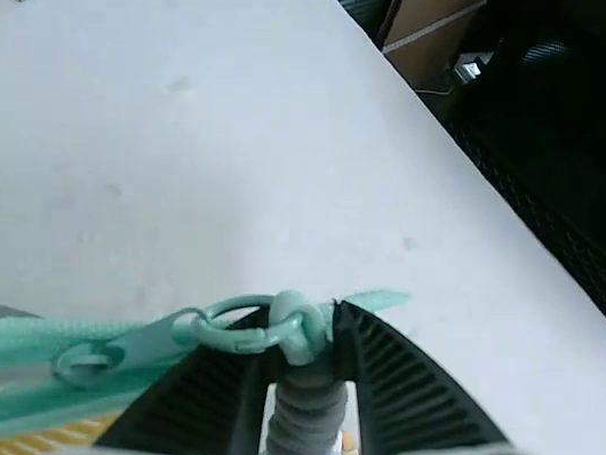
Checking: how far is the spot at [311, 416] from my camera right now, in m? 0.134
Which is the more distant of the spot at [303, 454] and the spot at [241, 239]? spot at [241, 239]
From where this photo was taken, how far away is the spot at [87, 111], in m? 0.401
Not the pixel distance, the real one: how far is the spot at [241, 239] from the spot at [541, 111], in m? 0.405
